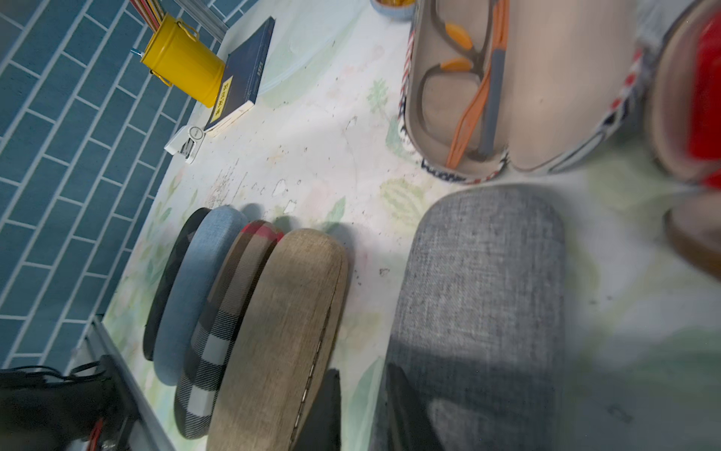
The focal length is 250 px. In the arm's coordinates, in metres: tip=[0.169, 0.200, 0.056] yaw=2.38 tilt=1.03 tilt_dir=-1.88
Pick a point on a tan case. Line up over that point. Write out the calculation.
Tan case: pixel (272, 331)
Spot straight below the gripper: (421, 371)
Offset right in the picture ~ -0.075 m
Offset up in the picture ~ 0.018 m
Picture right, in the arm's axes = (cos(yaw), sin(yaw)) = (cos(2.38), sin(2.38)) = (-0.724, 0.690)
Picture up, in the arm's axes = (-sin(yaw), cos(yaw)) = (-0.690, -0.724)
Move = offset right * picture right + offset up * picture up = -0.075 * (-0.724, 0.690) + 0.018 * (-0.690, -0.724) = (0.042, -0.065) m
Goal = tip + move = (0.169, 0.200) + (0.042, -0.065) = (0.211, 0.135) m
Distance to move = sqrt(0.042**2 + (-0.065)**2) = 0.077 m
Lined up to begin with (within 0.02 m)? 0.077 >= 0.02, so no
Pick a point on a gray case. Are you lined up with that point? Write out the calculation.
Gray case: pixel (479, 292)
Spot straight below the gripper: (421, 371)
Offset right in the picture ~ 0.041 m
Offset up in the picture ~ 0.028 m
Picture right, in the arm's axes = (cos(yaw), sin(yaw)) = (cos(2.38), sin(2.38)) = (-0.724, 0.690)
Picture up, in the arm's axes = (-sin(yaw), cos(yaw)) = (-0.690, -0.724)
Move = offset right * picture right + offset up * picture up = 0.041 * (-0.724, 0.690) + 0.028 * (-0.690, -0.724) = (-0.049, 0.008) m
Goal = tip + move = (0.169, 0.200) + (-0.049, 0.008) = (0.120, 0.208) m
Distance to move = sqrt((-0.049)**2 + 0.008**2) = 0.050 m
Lined up (within 0.02 m)? 0.050 >= 0.02, so no
